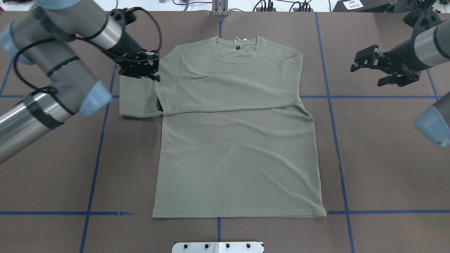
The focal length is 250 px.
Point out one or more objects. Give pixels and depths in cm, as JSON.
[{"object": "white shirt neck tag", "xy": [237, 45], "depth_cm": 97.5}, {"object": "aluminium frame post", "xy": [220, 7], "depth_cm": 99.2}]
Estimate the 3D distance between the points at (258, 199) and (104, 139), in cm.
54.7
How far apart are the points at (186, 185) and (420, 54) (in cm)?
67.9
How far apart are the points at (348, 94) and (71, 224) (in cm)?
101.3
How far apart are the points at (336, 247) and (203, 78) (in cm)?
70.6
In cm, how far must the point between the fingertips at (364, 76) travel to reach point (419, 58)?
17.4
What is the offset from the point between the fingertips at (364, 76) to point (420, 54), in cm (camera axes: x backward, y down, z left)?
18.3, -0.6, -0.8
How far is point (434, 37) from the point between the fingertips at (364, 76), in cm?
21.6
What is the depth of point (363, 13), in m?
1.043
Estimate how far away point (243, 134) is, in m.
0.848
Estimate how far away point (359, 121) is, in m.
0.866
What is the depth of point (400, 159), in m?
0.822
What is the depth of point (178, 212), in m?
0.753
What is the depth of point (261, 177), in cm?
79.3
